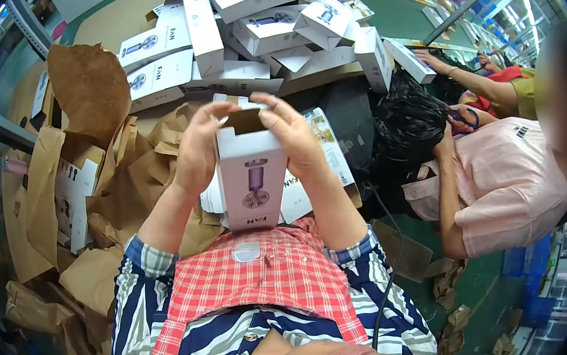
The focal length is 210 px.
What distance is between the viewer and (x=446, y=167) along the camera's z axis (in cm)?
40.3

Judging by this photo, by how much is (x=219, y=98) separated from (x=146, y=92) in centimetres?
18.4

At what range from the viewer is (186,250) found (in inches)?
16.99

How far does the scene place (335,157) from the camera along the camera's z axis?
471mm

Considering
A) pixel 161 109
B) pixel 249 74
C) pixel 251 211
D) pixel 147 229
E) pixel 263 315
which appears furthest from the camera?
pixel 161 109

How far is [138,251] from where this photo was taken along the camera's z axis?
24.5 cm

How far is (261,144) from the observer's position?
0.270 metres

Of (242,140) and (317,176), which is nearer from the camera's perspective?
(242,140)

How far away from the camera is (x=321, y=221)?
34.3 centimetres

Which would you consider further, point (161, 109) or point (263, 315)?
point (161, 109)

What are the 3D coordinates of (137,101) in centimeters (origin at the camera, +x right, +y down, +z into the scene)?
(-35.9, -18.5, 40.8)

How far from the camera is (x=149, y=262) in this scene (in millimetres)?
249

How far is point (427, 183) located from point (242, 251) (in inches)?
20.15

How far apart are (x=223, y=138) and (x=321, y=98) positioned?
1.397 feet

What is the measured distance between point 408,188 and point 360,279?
0.406 meters

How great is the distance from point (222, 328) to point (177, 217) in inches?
5.97

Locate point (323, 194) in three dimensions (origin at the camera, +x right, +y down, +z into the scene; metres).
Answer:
(0.058, 0.024, 0.309)

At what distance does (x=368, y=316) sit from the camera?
18.6 cm

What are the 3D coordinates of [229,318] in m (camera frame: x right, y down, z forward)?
(-0.059, 0.155, 0.191)

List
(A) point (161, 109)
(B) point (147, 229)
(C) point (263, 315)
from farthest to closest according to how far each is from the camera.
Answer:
(A) point (161, 109) > (B) point (147, 229) > (C) point (263, 315)

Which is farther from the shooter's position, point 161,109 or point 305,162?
point 161,109

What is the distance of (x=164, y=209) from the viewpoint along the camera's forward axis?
0.838ft

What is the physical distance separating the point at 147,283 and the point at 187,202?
145 mm
